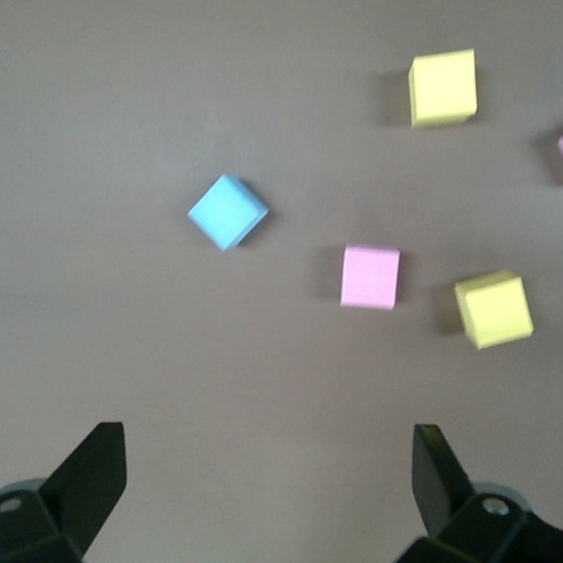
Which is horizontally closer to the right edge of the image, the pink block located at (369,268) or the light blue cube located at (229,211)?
The pink block
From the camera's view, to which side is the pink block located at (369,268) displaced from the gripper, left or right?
Right
